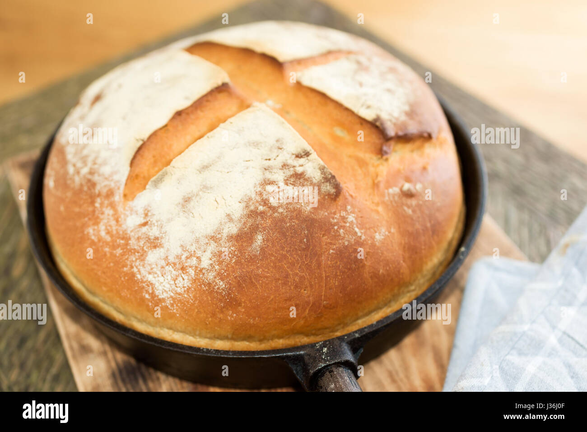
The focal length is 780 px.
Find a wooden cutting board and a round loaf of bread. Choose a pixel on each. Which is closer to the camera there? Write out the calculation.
Wooden cutting board: pixel (135, 376), depth ≈ 47.3 cm
Round loaf of bread: pixel (254, 188), depth ≈ 42.0 cm
Comparison: 42.0 < 47.3
Closer to the camera: round loaf of bread
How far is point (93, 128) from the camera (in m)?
0.469
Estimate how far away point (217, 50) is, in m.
0.506
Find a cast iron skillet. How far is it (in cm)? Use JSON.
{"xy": [277, 361], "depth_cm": 41.3}
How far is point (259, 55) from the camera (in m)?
0.487
